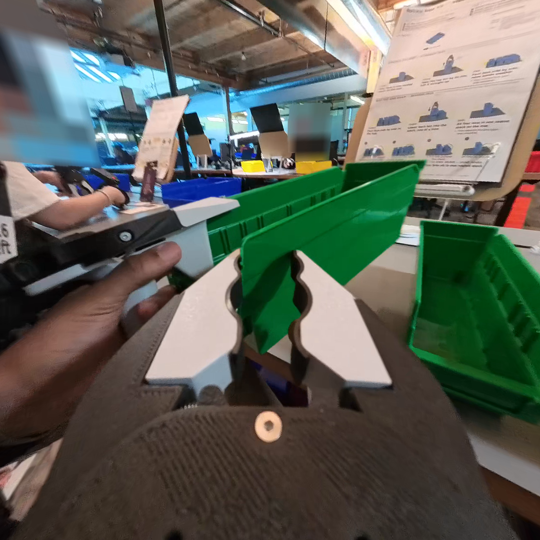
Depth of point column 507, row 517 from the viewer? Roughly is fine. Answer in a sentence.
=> Seen from the camera, point column 507, row 517 lies at a depth of 19 centimeters.
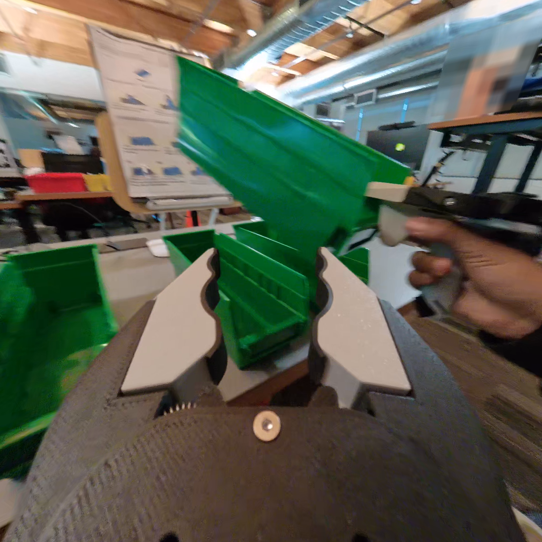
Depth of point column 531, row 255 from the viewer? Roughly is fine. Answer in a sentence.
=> Seen from the camera, point column 531, row 255 lies at a depth of 17 centimeters.
